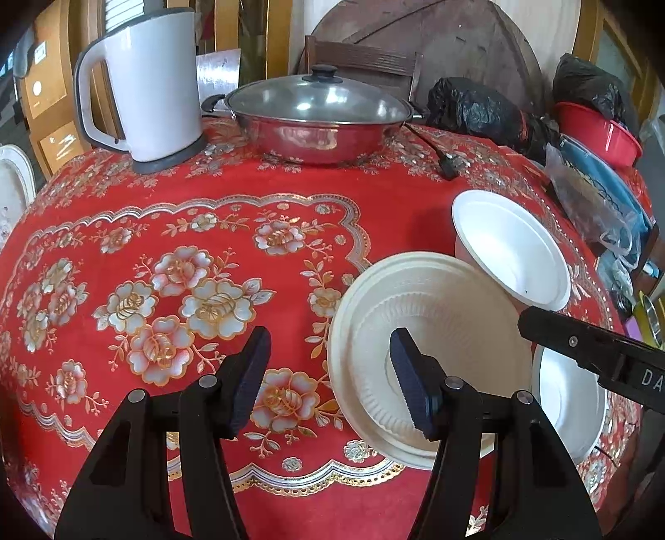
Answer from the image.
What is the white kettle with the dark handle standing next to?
The red pan with a lid
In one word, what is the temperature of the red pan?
Unknown
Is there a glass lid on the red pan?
Yes, there is
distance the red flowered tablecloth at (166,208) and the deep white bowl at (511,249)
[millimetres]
410
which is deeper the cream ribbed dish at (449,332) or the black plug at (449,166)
black plug
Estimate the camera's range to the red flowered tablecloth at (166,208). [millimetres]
252
